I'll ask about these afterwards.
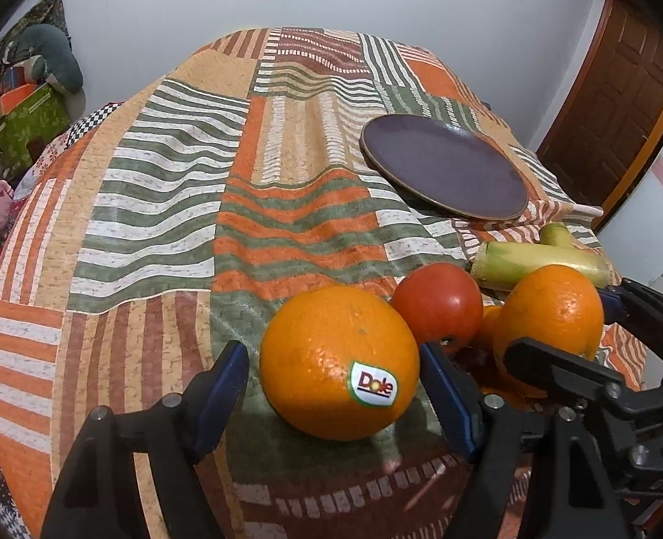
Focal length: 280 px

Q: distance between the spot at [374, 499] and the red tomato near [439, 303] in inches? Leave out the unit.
3.6

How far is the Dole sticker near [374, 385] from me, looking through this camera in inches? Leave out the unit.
3.3

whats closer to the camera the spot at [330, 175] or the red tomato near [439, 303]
red tomato near [439, 303]

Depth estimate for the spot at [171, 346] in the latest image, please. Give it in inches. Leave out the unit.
4.7

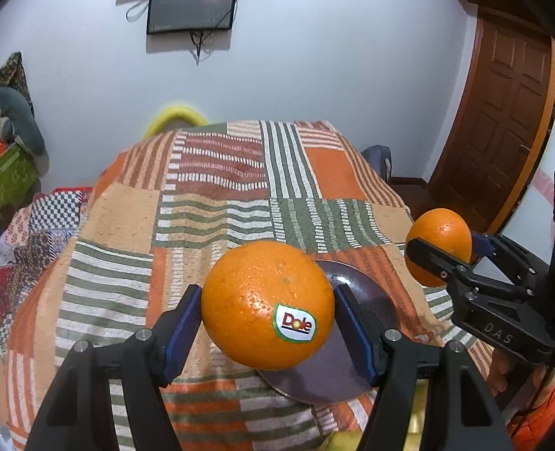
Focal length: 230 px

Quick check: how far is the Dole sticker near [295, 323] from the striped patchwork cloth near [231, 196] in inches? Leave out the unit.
14.0

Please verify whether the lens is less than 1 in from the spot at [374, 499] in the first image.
nope

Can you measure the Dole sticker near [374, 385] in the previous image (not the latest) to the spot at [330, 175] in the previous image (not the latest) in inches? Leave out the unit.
6.5

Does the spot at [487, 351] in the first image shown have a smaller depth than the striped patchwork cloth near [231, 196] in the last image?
yep

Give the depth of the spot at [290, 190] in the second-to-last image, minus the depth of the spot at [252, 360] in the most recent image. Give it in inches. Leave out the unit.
5.3

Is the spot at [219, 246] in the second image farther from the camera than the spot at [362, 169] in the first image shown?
yep

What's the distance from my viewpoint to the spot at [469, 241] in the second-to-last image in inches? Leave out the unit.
7.9

